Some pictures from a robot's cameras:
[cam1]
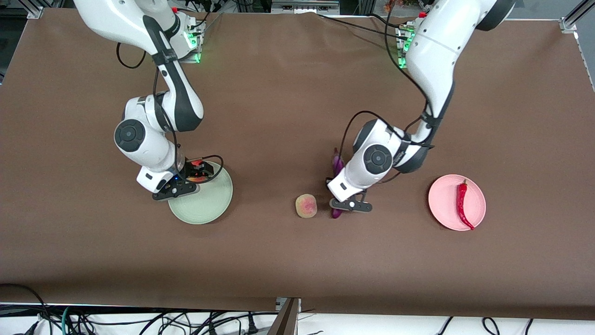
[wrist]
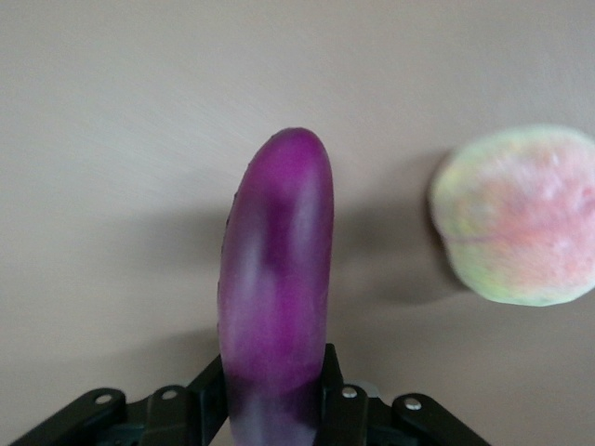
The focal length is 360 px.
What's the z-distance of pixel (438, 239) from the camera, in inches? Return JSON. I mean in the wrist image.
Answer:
{"result_in": 7.6}
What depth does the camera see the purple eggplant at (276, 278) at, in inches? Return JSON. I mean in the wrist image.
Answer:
{"result_in": 4.6}
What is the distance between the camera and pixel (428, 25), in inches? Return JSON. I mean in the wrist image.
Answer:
{"result_in": 7.3}
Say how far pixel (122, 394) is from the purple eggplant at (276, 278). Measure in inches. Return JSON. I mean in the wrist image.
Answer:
{"result_in": 2.3}
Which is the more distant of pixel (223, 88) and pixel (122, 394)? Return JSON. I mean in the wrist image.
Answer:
{"result": "pixel (223, 88)"}
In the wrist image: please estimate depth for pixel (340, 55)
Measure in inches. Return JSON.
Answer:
{"result_in": 7.1}
